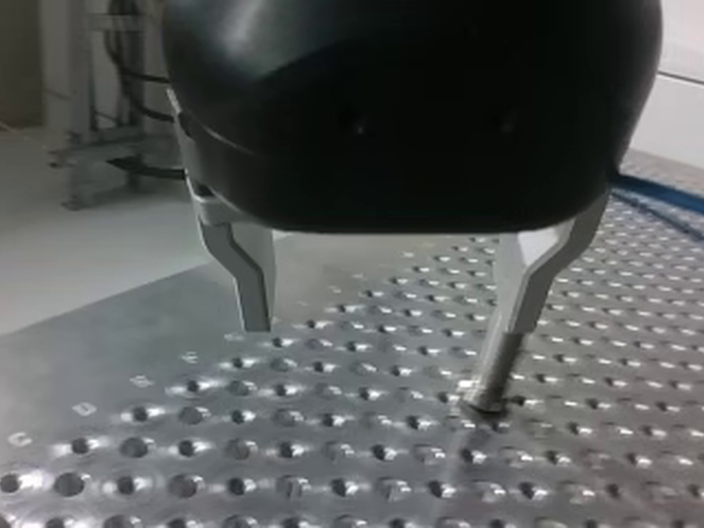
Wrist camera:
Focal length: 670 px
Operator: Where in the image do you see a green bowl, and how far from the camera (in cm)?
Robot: Not found
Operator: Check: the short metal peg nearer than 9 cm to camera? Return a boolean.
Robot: False
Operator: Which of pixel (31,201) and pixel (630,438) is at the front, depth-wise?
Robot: Pixel (630,438)
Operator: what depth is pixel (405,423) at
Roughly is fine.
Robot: 21 cm
